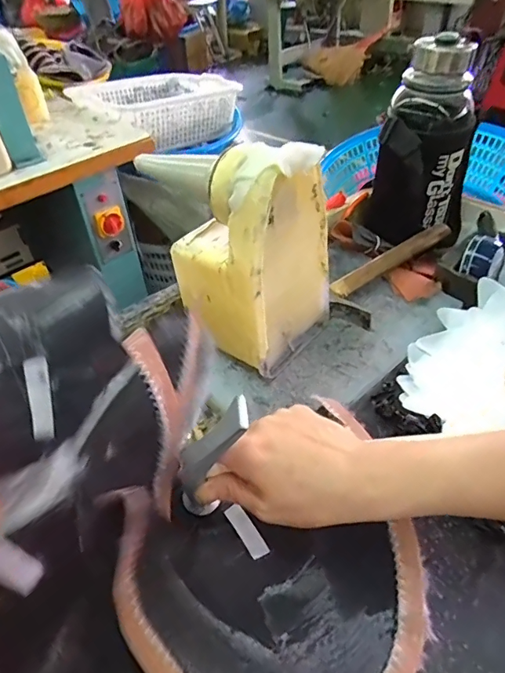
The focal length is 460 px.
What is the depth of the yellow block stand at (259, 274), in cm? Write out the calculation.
Endpoints: (261, 142), (261, 375)
Physical size ~ 22.8 cm
Apparent size = 375 - 142 = 233 px
Depth = focal length * physical size / apparent size = 460 * 22.8 / 233 = 45.0 cm
